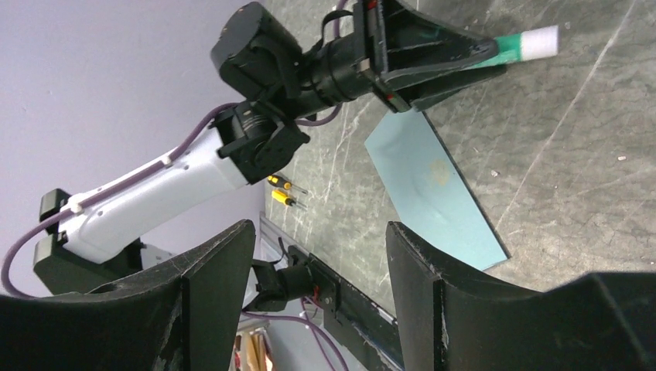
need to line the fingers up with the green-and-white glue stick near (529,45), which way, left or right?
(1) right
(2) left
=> (1)
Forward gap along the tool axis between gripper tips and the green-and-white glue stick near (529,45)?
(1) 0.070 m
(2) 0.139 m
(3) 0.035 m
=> (2)
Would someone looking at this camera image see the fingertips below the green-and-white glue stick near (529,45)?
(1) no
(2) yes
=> (2)
